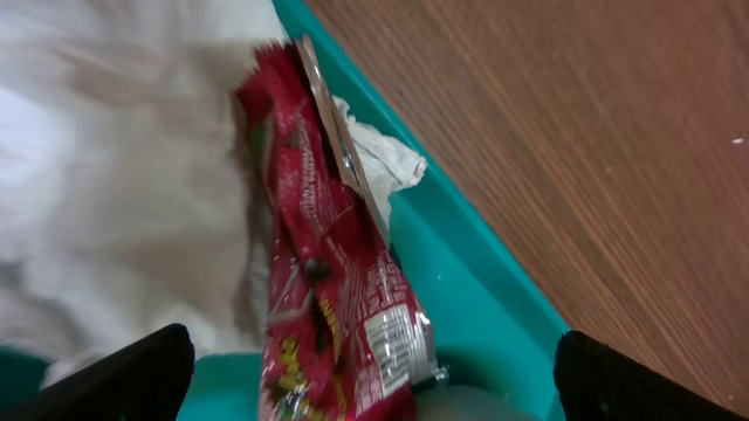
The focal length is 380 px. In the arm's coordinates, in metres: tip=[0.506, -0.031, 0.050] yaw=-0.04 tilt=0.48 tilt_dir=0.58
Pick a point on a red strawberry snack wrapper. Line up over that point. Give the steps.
Red strawberry snack wrapper: pixel (349, 345)
Where the gripper would land: (346, 312)
Offset right in the picture: about 0.003 m
Offset up in the picture: about -0.013 m
Picture right, in the arm's axes = (cos(yaw), sin(yaw)) = (cos(-0.04), sin(-0.04)) = (0.999, -0.040)
Picture up, in the arm's axes = (-sin(yaw), cos(yaw)) = (0.040, 0.999)
Move = offset right * picture right + offset up * picture up = 0.003 * (0.999, -0.040) + (-0.013) * (0.040, 0.999) = (0.002, -0.013) m
New position = tip + move = (0.506, -0.031) + (0.002, -0.013) = (0.508, -0.044) m
Distance to move = sqrt(0.002^2 + (-0.013)^2) = 0.013 m
Lined up before the move (within 0.02 m)? 0.013 < 0.02, so yes
